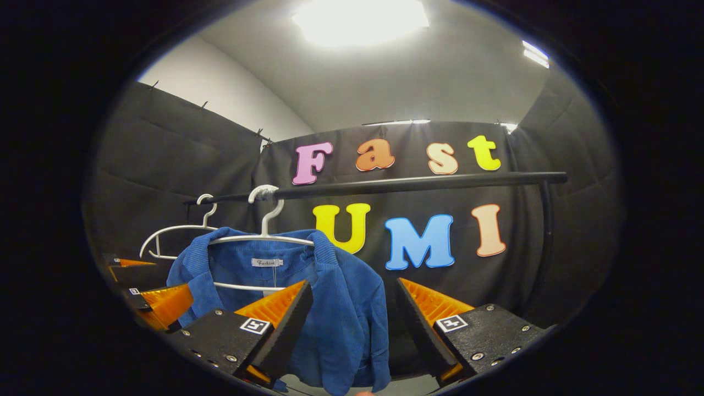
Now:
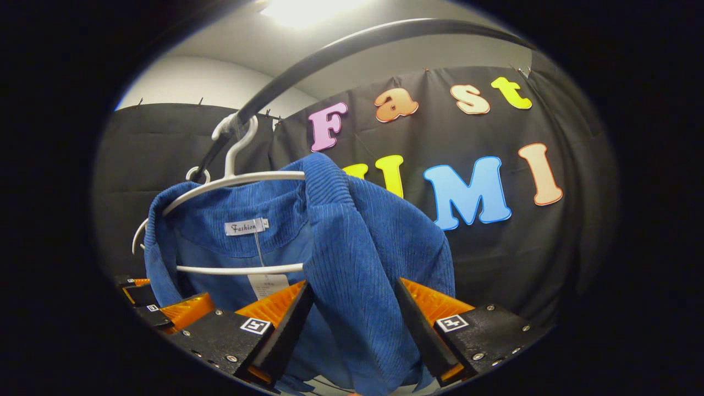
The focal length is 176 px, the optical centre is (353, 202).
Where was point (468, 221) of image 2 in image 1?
[416, 264]
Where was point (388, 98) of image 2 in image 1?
[371, 147]
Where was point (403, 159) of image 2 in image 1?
[370, 208]
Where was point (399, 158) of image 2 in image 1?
[367, 207]
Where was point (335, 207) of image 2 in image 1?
[330, 266]
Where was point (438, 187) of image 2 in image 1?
[395, 235]
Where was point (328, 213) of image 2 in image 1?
[326, 268]
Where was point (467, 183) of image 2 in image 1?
[420, 235]
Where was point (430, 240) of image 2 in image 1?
[373, 281]
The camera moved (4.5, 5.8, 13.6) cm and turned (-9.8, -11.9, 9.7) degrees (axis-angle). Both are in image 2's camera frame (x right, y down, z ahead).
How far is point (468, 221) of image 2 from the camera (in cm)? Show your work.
In image 1: (416, 264)
Lens distortion: too large to triangulate
Estimated depth ≈ 59.5 cm
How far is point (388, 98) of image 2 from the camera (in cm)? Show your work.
In image 1: (371, 147)
Lens distortion: too large to triangulate
Estimated depth ≈ 75.6 cm
